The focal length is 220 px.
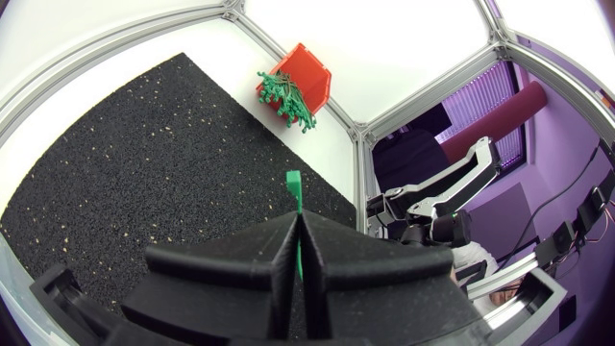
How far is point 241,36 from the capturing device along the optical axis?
0.629 meters

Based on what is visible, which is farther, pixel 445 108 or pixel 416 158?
pixel 445 108

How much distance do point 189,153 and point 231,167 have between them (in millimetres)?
75

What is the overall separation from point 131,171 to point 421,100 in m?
0.872

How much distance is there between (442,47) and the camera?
0.588 meters

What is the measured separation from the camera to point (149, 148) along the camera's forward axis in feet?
0.831

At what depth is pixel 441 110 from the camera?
1633mm

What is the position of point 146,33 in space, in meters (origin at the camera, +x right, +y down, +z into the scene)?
(-0.309, -0.251, 0.308)

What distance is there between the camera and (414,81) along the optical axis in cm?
70.2

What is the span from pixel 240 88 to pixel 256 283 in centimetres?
50.4

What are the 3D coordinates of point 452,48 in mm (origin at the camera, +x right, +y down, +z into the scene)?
(561, -396, 577)

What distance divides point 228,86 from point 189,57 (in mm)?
118

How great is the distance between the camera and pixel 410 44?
0.619 meters

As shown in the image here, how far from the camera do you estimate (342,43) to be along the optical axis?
67.7 centimetres

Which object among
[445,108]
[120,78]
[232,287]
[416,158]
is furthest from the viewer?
[445,108]

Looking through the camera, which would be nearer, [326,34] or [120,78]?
[120,78]

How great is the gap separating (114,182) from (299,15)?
0.713 meters

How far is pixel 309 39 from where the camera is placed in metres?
0.687

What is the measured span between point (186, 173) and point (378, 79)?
0.713 metres

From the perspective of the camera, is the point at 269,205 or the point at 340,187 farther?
the point at 340,187

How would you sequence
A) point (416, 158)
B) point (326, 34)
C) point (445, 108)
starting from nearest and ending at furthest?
point (326, 34)
point (416, 158)
point (445, 108)

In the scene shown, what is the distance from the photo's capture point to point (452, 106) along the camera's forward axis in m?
2.325

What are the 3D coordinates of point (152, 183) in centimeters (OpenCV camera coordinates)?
(-19.1, 3.4, 23.7)
